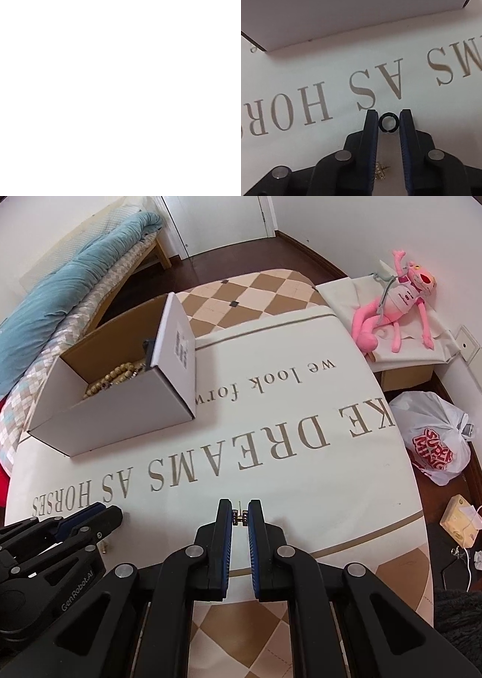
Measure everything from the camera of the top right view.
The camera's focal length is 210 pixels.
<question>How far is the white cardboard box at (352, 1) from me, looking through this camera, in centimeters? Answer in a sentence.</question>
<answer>From the lens, the white cardboard box at (352, 1) is about 11.9 cm away.</answer>
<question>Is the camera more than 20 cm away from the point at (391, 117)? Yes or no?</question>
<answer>No</answer>
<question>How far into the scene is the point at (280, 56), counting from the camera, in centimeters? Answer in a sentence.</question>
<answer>The point at (280, 56) lies at roughly 16.1 cm from the camera.</answer>
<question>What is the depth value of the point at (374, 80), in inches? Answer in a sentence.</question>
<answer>From where the picture was taken, the point at (374, 80) is about 5.8 in away.</answer>
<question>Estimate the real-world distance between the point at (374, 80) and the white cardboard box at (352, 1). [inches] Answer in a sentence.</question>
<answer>The estimated distance from the white cardboard box at (352, 1) to the point at (374, 80) is 2.3 in.</answer>
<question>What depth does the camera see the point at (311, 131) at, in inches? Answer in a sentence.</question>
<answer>The camera is separated from the point at (311, 131) by 5.8 in.</answer>
